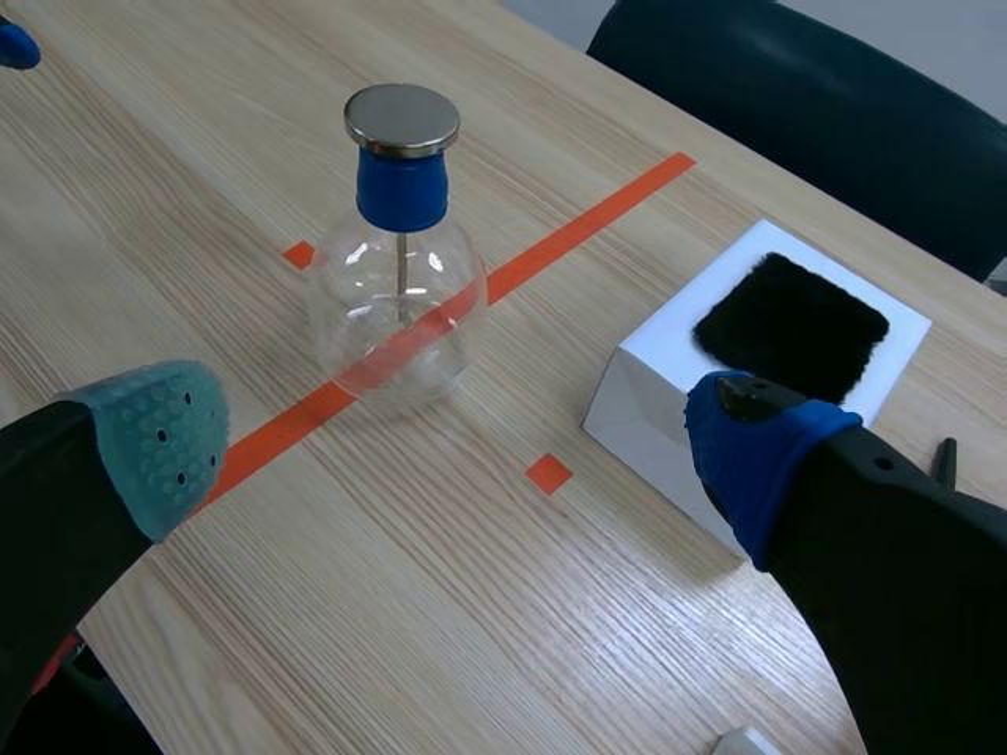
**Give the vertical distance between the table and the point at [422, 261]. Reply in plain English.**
Its height is 9.7 cm.

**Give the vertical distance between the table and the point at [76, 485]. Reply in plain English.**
It's 21.6 cm up.

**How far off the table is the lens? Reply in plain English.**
It's 30.1 cm up.

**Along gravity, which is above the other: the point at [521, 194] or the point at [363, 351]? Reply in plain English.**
It's the point at [363, 351].

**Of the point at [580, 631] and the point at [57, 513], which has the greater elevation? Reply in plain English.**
The point at [57, 513] is higher.

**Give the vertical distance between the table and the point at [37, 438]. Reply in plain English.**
Its height is 22.3 cm.

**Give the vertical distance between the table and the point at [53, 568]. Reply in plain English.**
Its height is 21.2 cm.

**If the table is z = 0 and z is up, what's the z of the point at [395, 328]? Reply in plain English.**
Its height is 7.0 cm.

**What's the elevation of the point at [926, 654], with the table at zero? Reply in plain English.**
Its height is 23.4 cm.

